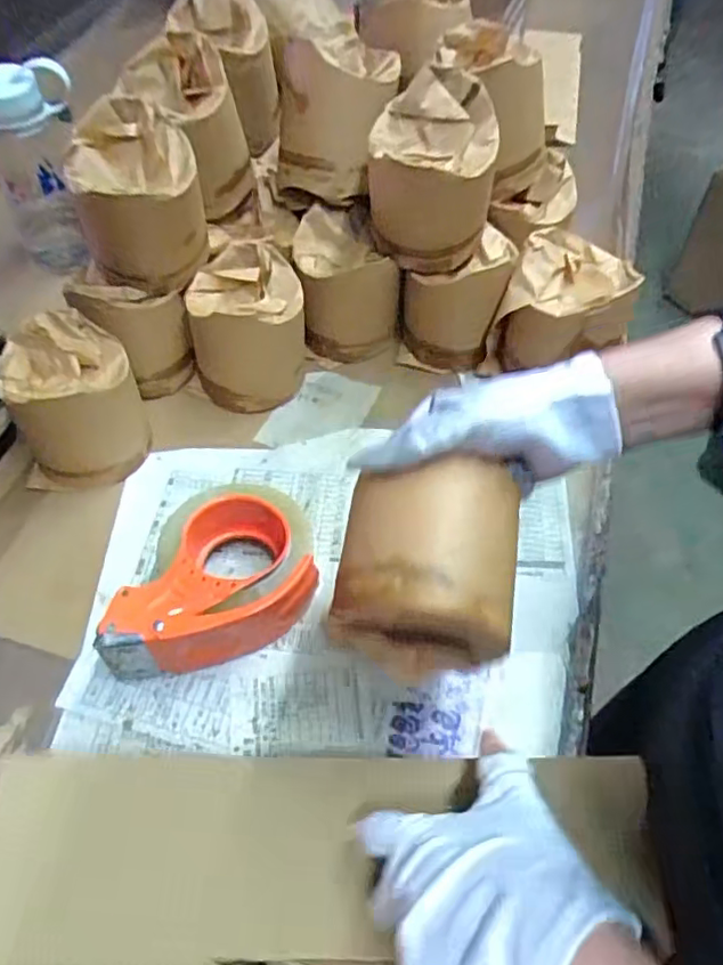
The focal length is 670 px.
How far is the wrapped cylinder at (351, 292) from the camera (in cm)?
65.4
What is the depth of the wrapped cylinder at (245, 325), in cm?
62.4
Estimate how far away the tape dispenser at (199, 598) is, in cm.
49.9
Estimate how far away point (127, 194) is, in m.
0.514
